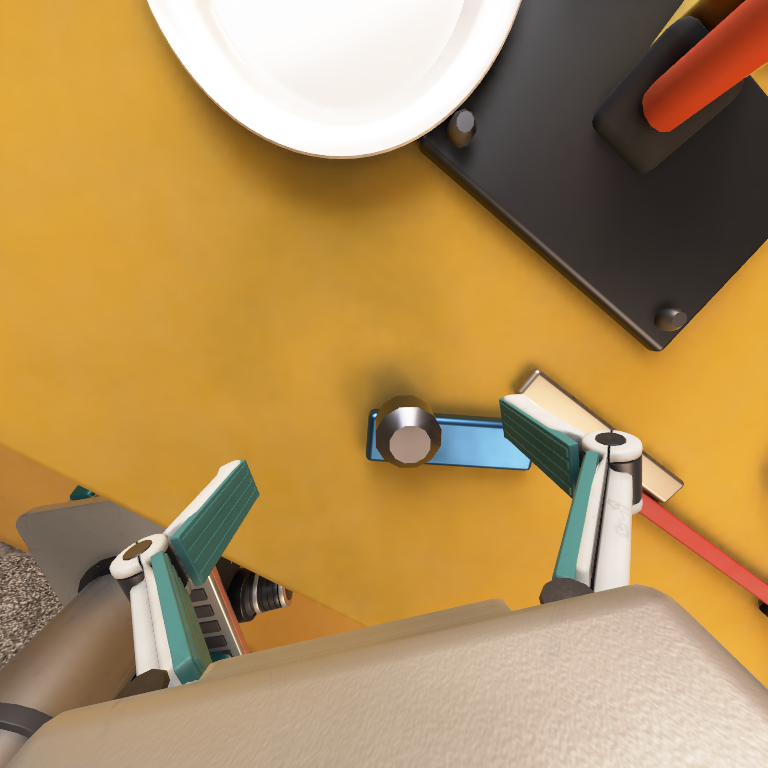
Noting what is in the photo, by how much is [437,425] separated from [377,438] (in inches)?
1.54

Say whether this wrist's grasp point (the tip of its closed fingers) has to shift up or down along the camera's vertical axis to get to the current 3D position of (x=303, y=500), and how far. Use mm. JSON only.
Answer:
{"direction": "down", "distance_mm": 62}

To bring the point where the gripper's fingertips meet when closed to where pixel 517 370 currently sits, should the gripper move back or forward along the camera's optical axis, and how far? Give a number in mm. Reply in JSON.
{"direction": "forward", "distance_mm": 55}

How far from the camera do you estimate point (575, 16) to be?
0.160 metres

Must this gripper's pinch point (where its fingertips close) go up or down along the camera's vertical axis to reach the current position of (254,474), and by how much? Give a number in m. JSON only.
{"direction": "down", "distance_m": 0.038}

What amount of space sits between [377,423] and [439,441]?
0.137 ft

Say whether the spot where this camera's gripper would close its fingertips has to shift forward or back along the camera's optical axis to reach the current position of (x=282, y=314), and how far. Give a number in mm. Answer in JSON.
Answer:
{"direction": "forward", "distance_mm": 40}

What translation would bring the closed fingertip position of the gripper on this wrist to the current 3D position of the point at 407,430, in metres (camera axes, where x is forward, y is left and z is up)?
(0.012, -0.019, 0.008)

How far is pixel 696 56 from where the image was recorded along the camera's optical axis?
13.4 centimetres

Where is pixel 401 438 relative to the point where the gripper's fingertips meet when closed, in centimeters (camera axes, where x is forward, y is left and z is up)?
(1.3, -1.5, 0.2)

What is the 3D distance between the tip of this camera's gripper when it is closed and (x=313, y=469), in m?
0.096

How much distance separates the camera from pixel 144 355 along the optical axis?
21.4 centimetres

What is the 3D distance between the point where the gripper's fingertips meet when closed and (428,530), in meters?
0.138

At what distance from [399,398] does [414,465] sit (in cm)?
4.5

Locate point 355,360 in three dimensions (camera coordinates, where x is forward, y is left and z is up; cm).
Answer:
(21.9, 2.1, 1.7)

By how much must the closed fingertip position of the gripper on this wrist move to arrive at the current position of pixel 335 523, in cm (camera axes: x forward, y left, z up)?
(8.7, 3.7, -8.5)

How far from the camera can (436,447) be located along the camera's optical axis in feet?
0.622

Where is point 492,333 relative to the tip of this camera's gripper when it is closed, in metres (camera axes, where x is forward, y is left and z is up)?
(0.047, -0.084, 0.073)

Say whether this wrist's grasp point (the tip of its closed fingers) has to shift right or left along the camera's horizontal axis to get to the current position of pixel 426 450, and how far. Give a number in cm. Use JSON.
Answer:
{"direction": "right", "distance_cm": 3.1}

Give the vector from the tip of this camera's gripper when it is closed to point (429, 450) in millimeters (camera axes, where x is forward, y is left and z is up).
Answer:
(16, -33, -6)
